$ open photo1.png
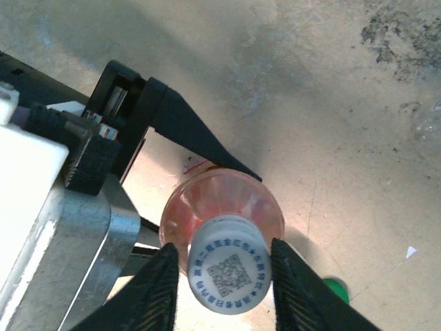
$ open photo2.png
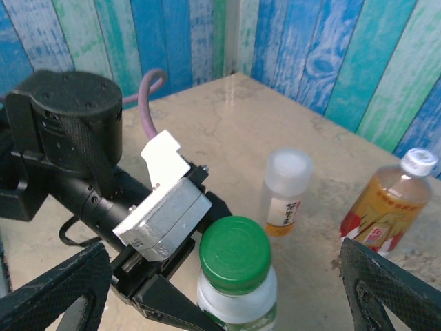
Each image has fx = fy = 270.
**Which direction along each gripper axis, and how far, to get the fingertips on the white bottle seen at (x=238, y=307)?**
Right 1 cm / down 8 cm / forward 3 cm.

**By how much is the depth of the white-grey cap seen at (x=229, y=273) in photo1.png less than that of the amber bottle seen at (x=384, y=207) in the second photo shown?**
24 cm.

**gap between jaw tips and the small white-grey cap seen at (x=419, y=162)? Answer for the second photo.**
30 cm.

